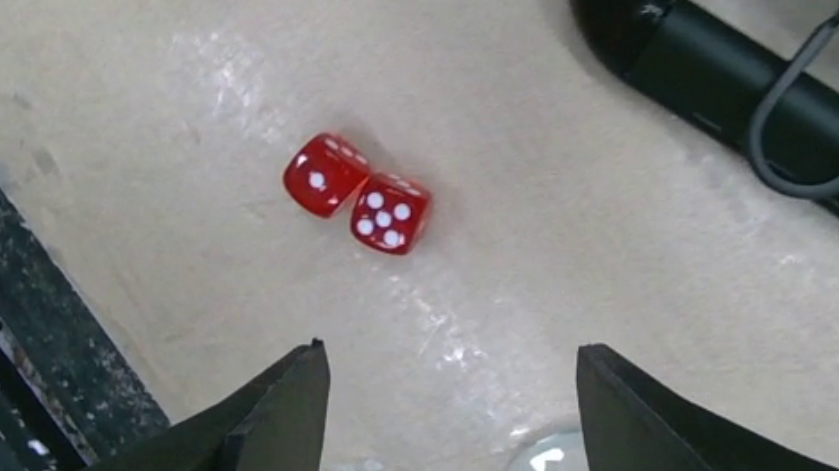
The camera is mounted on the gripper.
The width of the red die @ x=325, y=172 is two centimetres.
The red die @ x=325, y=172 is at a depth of twenty-one centimetres.
